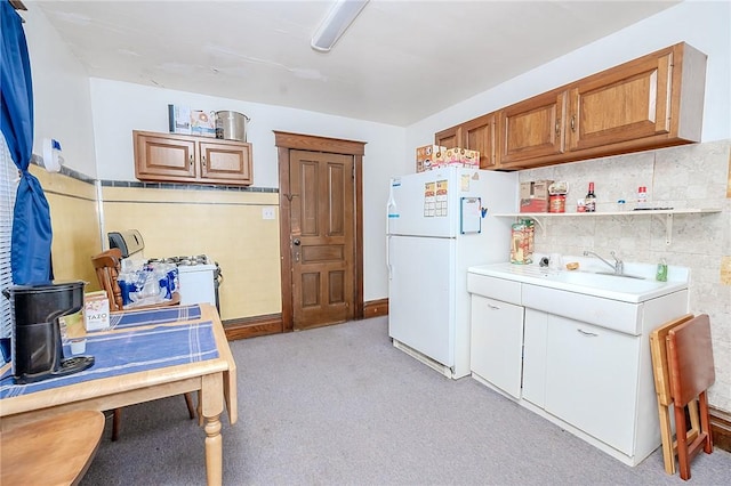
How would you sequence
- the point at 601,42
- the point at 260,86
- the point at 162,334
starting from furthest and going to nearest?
the point at 260,86 → the point at 601,42 → the point at 162,334

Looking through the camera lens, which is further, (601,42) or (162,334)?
(601,42)

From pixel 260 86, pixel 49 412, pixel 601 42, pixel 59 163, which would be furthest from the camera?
pixel 260 86

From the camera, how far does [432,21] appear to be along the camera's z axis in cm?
210

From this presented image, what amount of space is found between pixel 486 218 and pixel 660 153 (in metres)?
1.13

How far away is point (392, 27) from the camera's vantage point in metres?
2.17

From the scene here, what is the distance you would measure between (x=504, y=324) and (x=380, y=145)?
2.82 m

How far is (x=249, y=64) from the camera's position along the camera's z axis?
268cm

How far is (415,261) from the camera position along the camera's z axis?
2.93 meters

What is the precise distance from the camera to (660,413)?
5.55 ft

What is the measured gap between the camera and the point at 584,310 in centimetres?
184

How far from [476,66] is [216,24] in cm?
199

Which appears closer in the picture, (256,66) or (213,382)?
(213,382)

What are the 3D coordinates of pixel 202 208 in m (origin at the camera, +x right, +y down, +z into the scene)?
(-1.66, -0.36, 3.36)

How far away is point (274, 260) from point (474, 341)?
89.8 inches

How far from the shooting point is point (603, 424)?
1.80 m

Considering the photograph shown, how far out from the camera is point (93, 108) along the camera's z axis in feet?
9.55

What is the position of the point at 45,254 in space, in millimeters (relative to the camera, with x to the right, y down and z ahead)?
(-1547, 58, 1587)

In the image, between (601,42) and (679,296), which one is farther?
(601,42)

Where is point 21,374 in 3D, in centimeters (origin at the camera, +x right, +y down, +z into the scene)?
(-116, 44, 111)

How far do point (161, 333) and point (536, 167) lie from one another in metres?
2.84

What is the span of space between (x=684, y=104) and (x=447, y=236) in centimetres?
151

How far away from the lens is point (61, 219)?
79.8 inches
